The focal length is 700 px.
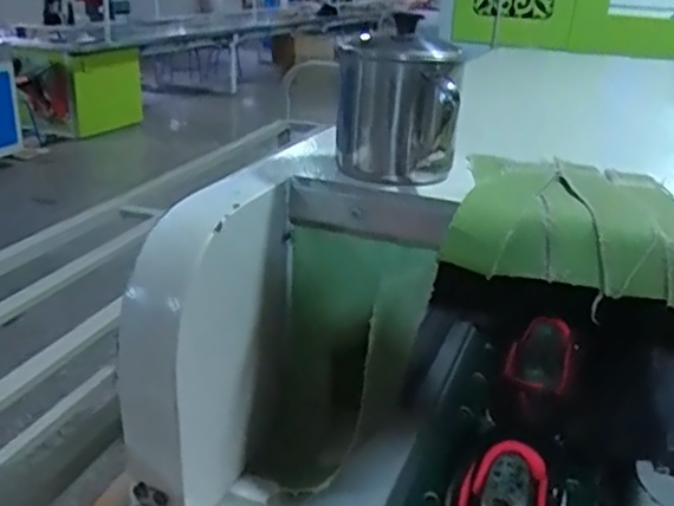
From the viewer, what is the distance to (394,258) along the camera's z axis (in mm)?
475

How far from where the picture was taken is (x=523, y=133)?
1.638 meters

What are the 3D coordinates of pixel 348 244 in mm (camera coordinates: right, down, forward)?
(8, -6, 487)

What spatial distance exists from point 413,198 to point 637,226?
5.48 inches

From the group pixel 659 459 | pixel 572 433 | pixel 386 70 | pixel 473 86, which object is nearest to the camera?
pixel 386 70

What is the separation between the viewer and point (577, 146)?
1.676 meters

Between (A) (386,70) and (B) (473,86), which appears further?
(B) (473,86)

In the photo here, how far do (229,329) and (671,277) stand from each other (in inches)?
10.56

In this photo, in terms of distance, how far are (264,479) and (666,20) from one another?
1.576 metres

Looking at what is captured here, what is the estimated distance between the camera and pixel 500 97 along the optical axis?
1.576 meters

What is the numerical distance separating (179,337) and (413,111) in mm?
219

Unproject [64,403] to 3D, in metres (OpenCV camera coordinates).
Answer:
(-0.262, 0.145, 0.675)

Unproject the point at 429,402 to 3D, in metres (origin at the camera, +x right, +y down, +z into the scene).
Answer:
(0.084, 0.135, 0.635)

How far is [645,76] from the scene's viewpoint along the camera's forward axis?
1.595 meters

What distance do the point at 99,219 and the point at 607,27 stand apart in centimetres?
135.5

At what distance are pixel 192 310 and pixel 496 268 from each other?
0.185 meters

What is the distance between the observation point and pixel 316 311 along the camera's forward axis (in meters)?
0.495

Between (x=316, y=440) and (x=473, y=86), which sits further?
(x=473, y=86)

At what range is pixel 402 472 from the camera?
0.529 metres

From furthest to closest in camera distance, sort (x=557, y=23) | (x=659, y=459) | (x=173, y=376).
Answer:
(x=557, y=23)
(x=659, y=459)
(x=173, y=376)

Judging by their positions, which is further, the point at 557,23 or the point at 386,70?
the point at 557,23

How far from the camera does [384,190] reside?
46.6 centimetres

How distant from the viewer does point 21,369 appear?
55.4 cm
